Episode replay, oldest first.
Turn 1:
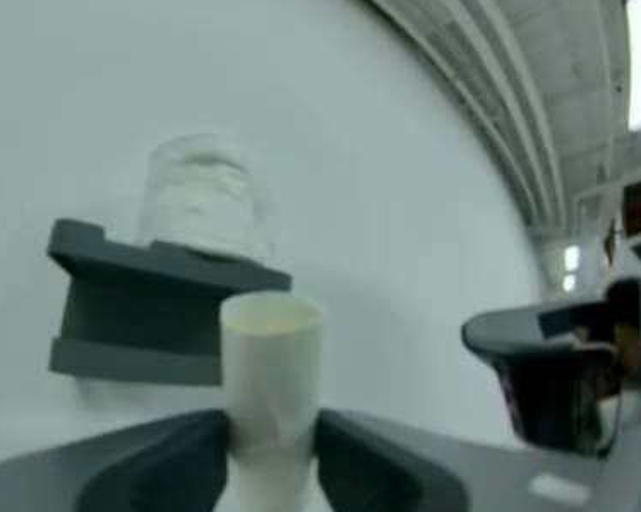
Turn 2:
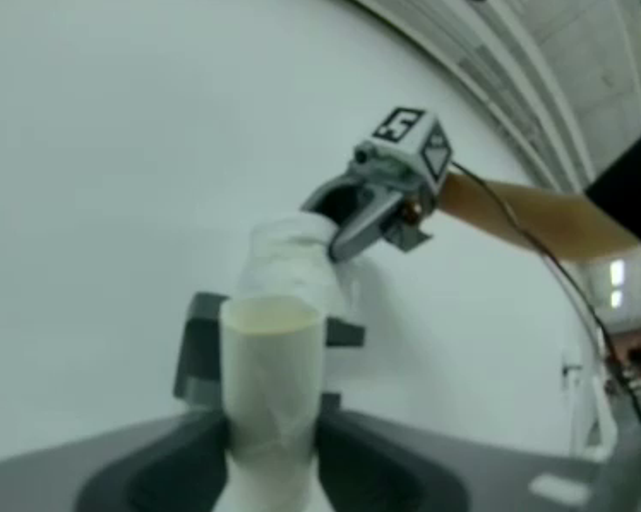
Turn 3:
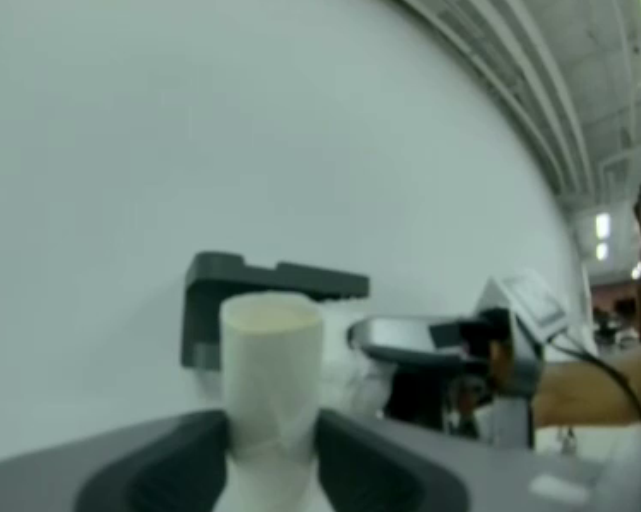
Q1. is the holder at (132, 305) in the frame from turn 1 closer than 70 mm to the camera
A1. no

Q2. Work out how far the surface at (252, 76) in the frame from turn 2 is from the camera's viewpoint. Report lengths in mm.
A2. approx. 435 mm

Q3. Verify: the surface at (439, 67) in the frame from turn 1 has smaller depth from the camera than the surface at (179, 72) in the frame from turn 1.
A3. no

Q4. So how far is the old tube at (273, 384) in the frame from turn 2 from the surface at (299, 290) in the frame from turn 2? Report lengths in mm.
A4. approx. 146 mm

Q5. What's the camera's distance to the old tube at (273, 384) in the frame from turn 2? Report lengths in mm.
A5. approx. 74 mm

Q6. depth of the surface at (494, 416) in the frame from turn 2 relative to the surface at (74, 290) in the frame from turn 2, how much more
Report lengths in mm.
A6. approx. 339 mm

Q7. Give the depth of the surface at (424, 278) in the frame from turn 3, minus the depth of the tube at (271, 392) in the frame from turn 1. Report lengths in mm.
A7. 404 mm

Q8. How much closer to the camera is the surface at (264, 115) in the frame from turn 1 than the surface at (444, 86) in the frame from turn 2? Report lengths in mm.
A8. 857 mm

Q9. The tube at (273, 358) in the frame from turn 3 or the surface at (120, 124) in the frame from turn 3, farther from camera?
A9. the surface at (120, 124) in the frame from turn 3

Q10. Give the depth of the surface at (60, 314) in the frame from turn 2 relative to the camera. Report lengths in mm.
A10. approx. 173 mm

